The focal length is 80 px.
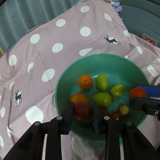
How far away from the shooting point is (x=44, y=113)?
201 mm

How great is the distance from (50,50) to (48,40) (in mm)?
76

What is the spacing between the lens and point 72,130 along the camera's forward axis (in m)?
0.098

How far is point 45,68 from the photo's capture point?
0.338 metres

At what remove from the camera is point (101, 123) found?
0.227 feet

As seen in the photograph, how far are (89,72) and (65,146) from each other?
223 millimetres

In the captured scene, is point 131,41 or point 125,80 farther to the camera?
point 131,41

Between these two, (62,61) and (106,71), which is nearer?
(106,71)

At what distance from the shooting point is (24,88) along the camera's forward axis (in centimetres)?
29.5

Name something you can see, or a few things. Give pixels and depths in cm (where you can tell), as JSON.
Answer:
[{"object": "green bowl", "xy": [108, 59], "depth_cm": 19.8}, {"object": "pink cloth", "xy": [59, 37], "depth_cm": 40.9}, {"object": "grey sofa", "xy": [151, 24]}, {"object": "dark red tomato", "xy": [82, 111], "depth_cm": 9.8}]

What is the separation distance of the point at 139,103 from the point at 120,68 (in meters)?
0.150

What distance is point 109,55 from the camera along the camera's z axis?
0.189m

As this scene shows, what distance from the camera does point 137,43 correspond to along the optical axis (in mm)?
370

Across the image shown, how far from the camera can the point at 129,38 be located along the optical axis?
38.3 centimetres

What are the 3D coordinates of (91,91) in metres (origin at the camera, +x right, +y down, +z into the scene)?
(0.034, 0.034, 0.215)

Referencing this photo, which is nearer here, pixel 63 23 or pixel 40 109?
pixel 40 109

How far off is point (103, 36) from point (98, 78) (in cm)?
34.3

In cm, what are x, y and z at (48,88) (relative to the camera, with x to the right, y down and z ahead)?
(-11.7, 3.1, 26.2)
